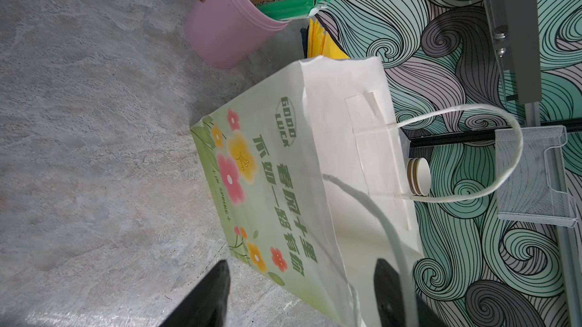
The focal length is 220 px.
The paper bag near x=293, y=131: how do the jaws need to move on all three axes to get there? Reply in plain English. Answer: Travel 0.5 cm to the left, 2.8 cm up and 7.9 cm forward.
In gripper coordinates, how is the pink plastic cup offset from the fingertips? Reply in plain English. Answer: Travel 9.6 cm to the left, 9.1 cm up and 26.2 cm forward.
